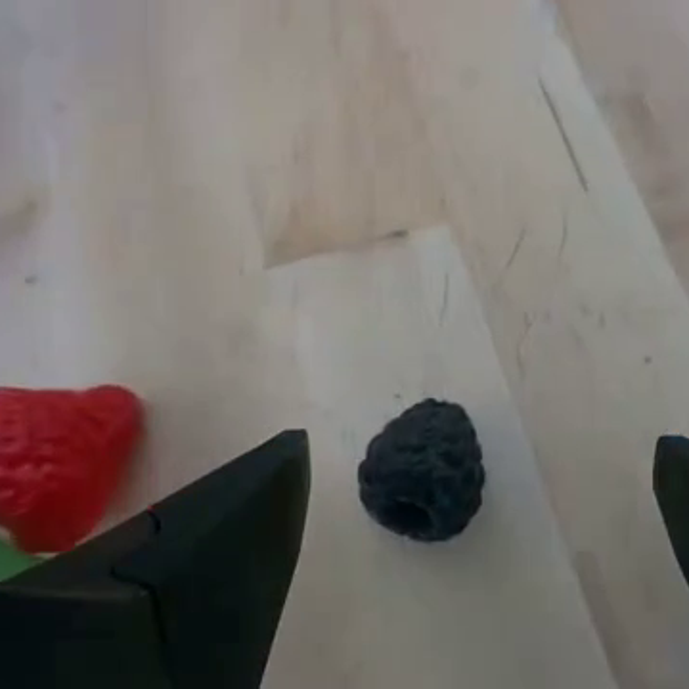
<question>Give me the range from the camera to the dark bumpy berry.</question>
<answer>4.3 in</answer>
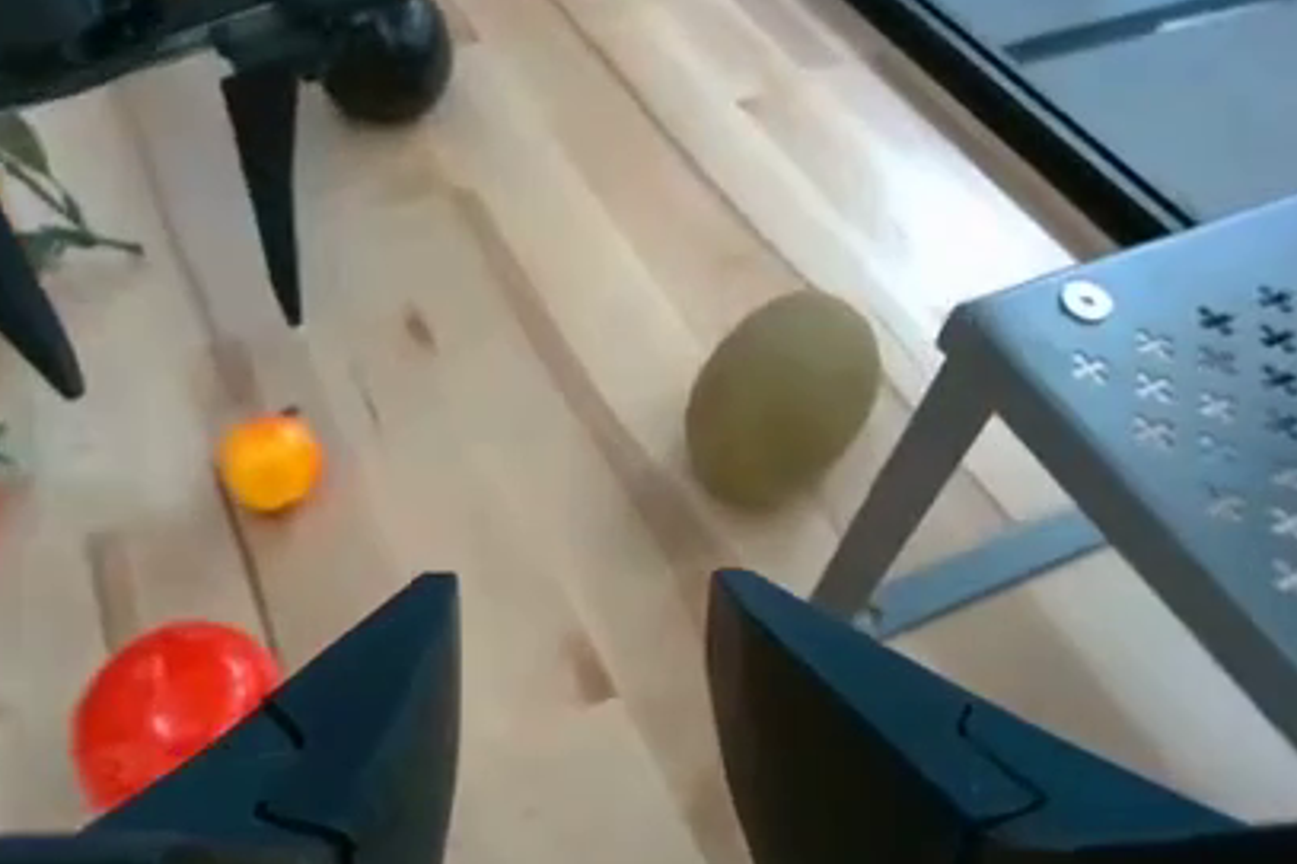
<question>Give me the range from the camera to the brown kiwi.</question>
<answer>12.2 in</answer>
